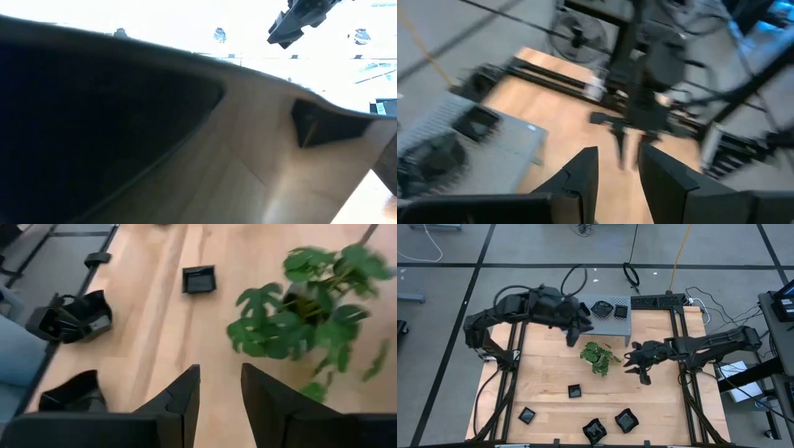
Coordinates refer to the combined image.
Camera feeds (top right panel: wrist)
Q: Give the end-effector-frame move to the rounded plate at (434, 155), all three parts. Measure in centimeters.
A: Left: 26.7 cm; down: 11.3 cm; forward: 17.5 cm
Q: How much does the wrist need to advance for the fingertips to be even with the square plate at (475, 121), in centimeters?
A: Around 25.4 cm
Q: Does the square plate at (475, 121) appear on the right-hand side relative to the gripper? Write 1 for yes and 0 for no.
A: 0
